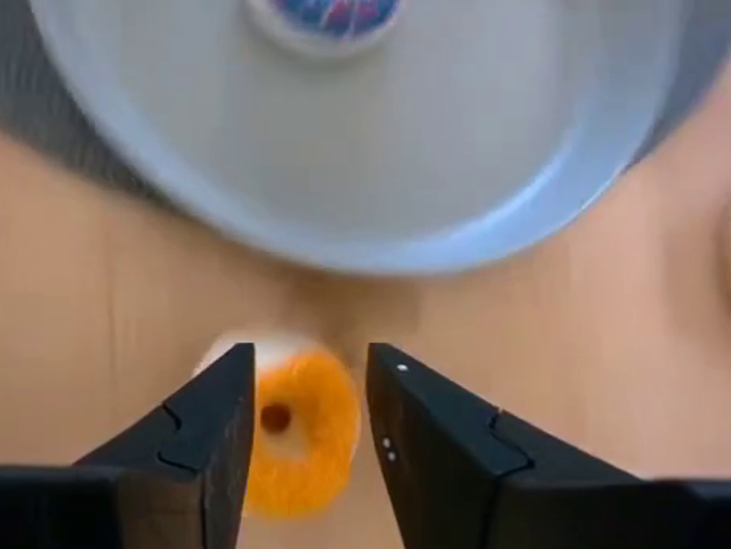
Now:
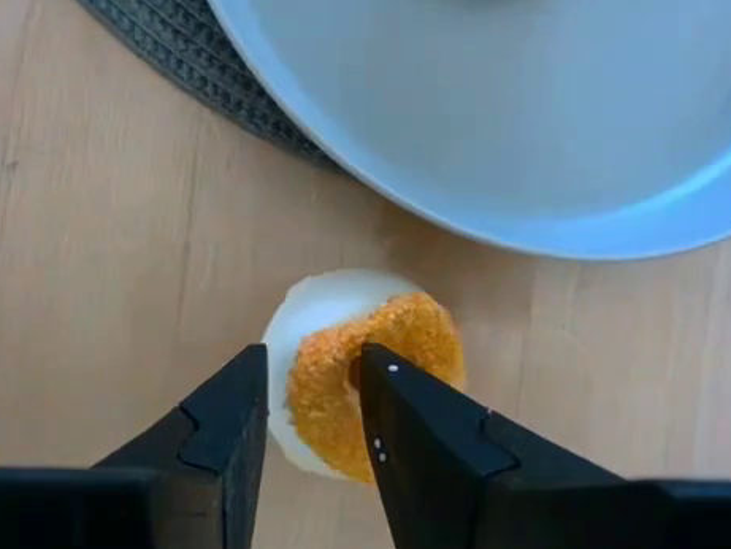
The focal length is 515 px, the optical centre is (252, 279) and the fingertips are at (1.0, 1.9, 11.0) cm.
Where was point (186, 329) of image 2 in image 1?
[121, 375]
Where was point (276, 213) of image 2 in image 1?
[185, 273]
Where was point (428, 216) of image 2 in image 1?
[316, 262]
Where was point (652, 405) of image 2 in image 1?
[542, 385]
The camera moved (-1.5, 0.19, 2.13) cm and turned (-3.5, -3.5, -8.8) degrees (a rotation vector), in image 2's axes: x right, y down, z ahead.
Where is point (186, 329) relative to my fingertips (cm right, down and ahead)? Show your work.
Same point in image 1: (121, 375)
Lens distortion: small
Corrected for the turn = (121, 375) rotated by (3.5, 3.5, 8.8) degrees = (144, 324)
Parallax in x = 144 − 186 = -42 px
Pixels from centre = 144 − 252 = -108 px
Depth = (focal length × move right − pixels from centre × move ahead) / parallax = (515 × (-1.5) − (-108) × 2.13) / (-42) = (-772.5 − (-230.04)) / (-42) = -542.46 / (-42) = 12.9 cm
Right of the camera = (x − centre x) × depth / focal length = (186 − 252) × 12.9 / 515 = -1.7 cm
Down from the camera = (y − centre y) × depth / focal length = (329 − 279) × 12.9 / 515 = 1.3 cm
Offset = (right, down, depth) − fingertips = (-1.7, 1.3, 12.9) − (1.0, 1.9, 11.0) = (-2.7, -0.6, 1.9) cm
Between the fingers? no
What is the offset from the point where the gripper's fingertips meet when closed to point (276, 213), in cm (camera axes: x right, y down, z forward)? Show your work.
Same point in image 1: (185, 273)
Lens distortion: small
Corrected for the turn = (185, 273) rotated by (3.5, 3.5, 8.8) degrees = (221, 234)
Parallax in x = 221 − 276 = -55 px
Pixels from centre = 221 − 252 = -31 px
Depth = (focal length × move right − pixels from centre × move ahead) / parallax = (515 × (-1.5) − (-31) × 2.13) / (-55) = (-772.5 − (-66.03)) / (-55) = -706.47 / (-55) = 12.8 cm
Right of the camera = (x − centre x) × depth / focal length = (276 − 252) × 12.8 / 515 = 0.6 cm
Down from the camera = (y − centre y) × depth / focal length = (213 − 279) × 12.8 / 515 = -1.6 cm
Offset = (right, down, depth) − fingertips = (0.6, -1.6, 12.8) − (1.0, 1.9, 11.0) = (-0.4, -3.5, 1.8) cm
Between the fingers? no
